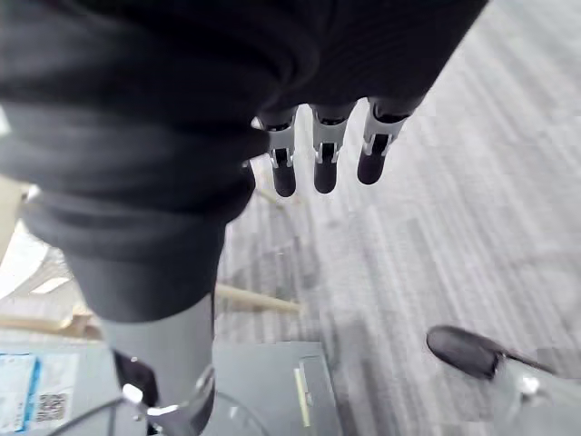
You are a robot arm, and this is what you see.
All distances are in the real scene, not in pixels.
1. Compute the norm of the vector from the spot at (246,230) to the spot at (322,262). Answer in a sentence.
The real-world distance between the spot at (246,230) and the spot at (322,262) is approximately 12.5 inches.
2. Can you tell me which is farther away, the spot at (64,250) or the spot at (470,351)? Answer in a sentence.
Of the spot at (64,250) and the spot at (470,351), the one with the larger depth is the spot at (470,351).
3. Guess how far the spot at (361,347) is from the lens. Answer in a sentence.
From the viewpoint of this photo, the spot at (361,347) is 27.1 inches away.
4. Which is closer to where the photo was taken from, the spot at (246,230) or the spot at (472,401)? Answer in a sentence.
Of the spot at (246,230) and the spot at (472,401), the one in front from the camera's view is the spot at (472,401).
